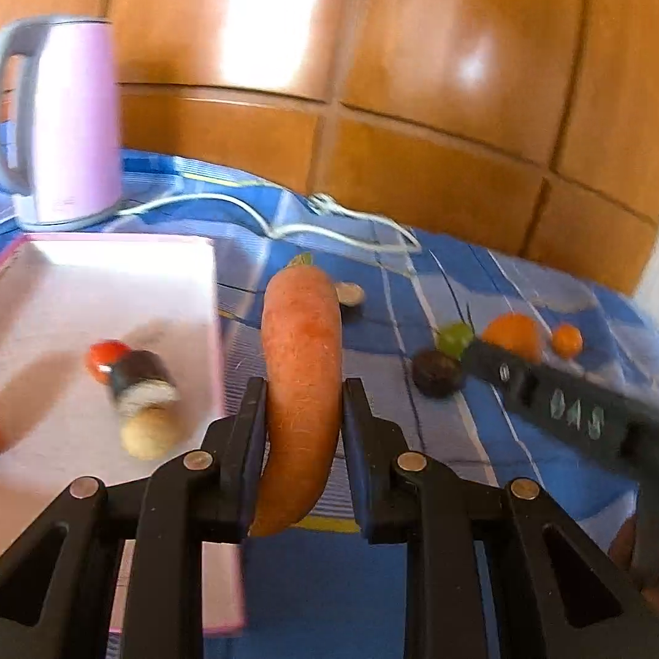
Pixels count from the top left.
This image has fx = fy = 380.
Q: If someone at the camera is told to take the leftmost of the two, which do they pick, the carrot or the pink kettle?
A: The pink kettle.
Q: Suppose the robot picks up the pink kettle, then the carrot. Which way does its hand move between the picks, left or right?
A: Right.
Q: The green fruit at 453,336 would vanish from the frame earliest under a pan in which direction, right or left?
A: Left.
